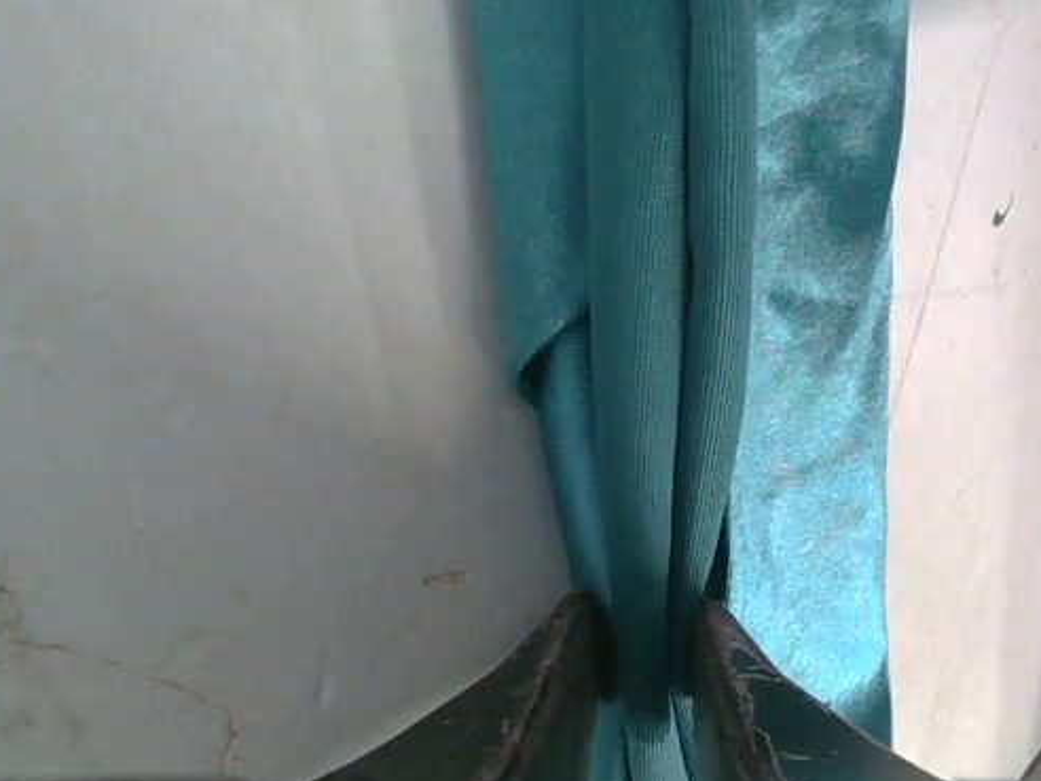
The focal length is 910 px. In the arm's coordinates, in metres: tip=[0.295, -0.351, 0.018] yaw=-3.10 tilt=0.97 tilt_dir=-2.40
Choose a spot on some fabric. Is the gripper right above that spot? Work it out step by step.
Fabric: pixel (688, 113)
Going straight down, the gripper lands at: (590, 602)
Offset right in the picture ≈ 0.001 m
Offset up in the picture ≈ 0.076 m
Picture right, in the arm's axes = (cos(yaw), sin(yaw)) = (cos(-3.10), sin(-3.10)) = (-0.999, -0.042)
Picture up, in the arm's axes = (-sin(yaw), cos(yaw)) = (0.042, -0.999)
Move = offset right × picture right + offset up × picture up = 0.001 × (-0.999, -0.042) + 0.076 × (0.042, -0.999) = (0.002, -0.076) m
New position = tip + move = (0.295, -0.351) + (0.002, -0.076) = (0.297, -0.427) m
Distance to move = √(0.002² + (-0.076)²) = 0.076 m
Lined up (within 0.02 m)? 0.076 ≥ 0.02, so no
